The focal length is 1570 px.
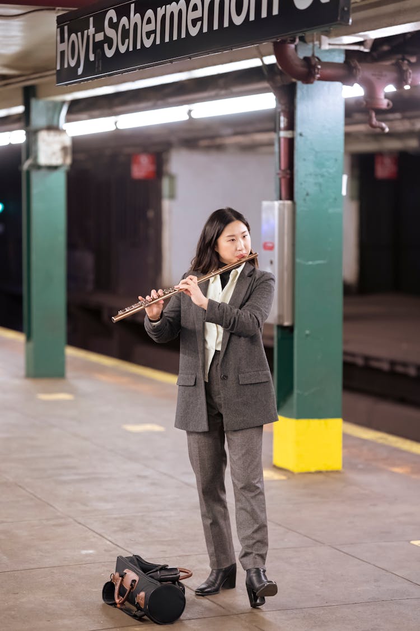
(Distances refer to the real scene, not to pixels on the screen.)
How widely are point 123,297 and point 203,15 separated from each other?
107ft

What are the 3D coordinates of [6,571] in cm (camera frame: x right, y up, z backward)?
(-100, -126, -771)

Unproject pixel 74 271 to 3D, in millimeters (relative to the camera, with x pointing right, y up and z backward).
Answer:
(-3870, 1266, -44846)

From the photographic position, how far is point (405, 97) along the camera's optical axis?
21868 mm

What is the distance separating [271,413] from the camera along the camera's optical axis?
713cm

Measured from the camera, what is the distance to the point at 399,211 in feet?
132

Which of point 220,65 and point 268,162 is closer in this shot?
point 220,65

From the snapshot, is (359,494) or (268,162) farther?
(268,162)

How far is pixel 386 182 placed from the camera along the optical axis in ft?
133

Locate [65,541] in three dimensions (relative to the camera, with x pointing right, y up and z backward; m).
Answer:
(-0.79, -1.23, -8.55)

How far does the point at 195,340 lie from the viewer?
7226 millimetres

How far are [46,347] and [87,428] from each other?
444cm

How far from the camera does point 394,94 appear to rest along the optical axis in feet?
69.7

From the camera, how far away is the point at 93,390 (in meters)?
17.1

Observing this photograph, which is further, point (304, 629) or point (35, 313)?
point (35, 313)

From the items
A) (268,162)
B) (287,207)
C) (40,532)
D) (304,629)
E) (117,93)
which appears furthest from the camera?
(268,162)

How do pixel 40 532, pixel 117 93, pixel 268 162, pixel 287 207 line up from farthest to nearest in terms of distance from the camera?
1. pixel 268 162
2. pixel 117 93
3. pixel 287 207
4. pixel 40 532

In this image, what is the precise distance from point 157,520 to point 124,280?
102 ft

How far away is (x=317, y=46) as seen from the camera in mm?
10680

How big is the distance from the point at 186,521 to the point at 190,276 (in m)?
2.73

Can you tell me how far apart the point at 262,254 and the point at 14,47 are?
3822 millimetres

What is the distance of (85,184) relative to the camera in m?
43.7

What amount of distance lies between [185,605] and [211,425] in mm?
826
